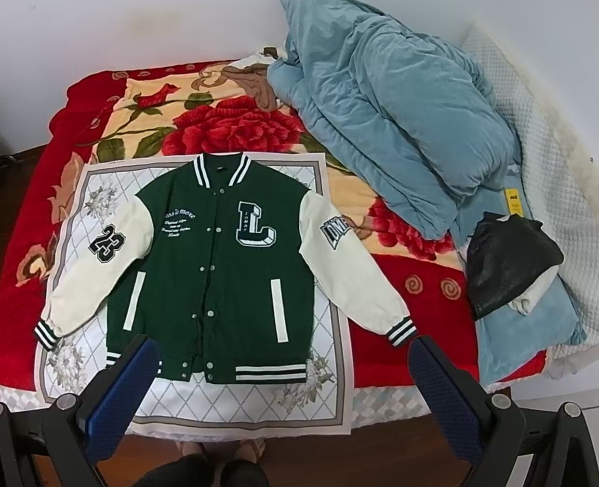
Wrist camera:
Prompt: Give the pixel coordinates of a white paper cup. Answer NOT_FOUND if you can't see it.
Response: NOT_FOUND

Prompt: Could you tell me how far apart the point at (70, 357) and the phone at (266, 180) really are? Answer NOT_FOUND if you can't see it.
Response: NOT_FOUND

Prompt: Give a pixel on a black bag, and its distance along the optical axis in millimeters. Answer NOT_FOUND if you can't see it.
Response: (508, 257), 704 mm

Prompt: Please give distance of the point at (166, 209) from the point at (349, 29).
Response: 834 mm.

